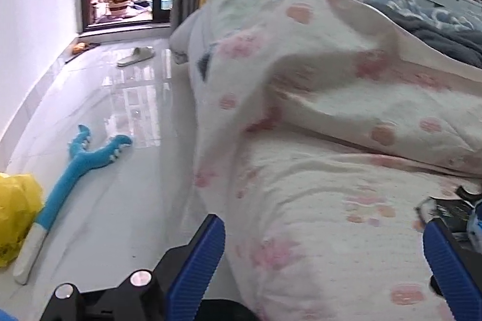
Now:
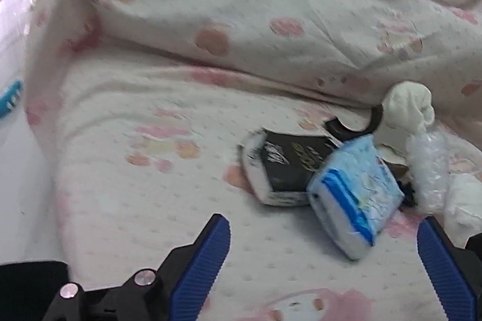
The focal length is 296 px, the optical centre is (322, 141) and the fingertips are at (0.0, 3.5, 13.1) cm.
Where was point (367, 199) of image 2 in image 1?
out of view
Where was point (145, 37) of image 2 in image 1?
[327, 129]
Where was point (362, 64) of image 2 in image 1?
[477, 148]
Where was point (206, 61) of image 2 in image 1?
[374, 148]
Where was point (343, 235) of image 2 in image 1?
out of view
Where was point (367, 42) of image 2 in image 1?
[479, 133]
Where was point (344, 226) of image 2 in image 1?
out of view
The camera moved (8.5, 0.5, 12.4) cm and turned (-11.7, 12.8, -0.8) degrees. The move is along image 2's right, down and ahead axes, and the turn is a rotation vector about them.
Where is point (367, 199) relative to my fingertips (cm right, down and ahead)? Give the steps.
Same point in image 1: out of view, so can't triangulate
Estimated depth ≈ 16.8 cm
Right of the camera = (x − centre x) × depth ÷ focal length = (367 − 322) × 16.8 ÷ 296 = 2.6 cm
Down from the camera = (y − centre y) × depth ÷ focal length = (199 − 141) × 16.8 ÷ 296 = 3.3 cm
Offset = (right, down, depth) − fingertips = (2.6, 3.3, 16.8) − (0.0, 3.5, 13.1) = (2.6, -0.2, 3.7) cm
Between the fingers? no
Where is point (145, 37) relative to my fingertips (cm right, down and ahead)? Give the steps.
Same point in image 1: (327, 129)
Lens distortion: too large to triangulate
Estimated depth ≈ 21.6 cm
Right of the camera ≈ -15.7 cm
Down from the camera ≈ -9.2 cm
Offset = (right, down, depth) − fingertips = (-15.7, -9.2, 21.6) − (0.0, 3.5, 13.1) = (-15.7, -12.7, 8.5) cm
Between the fingers? no
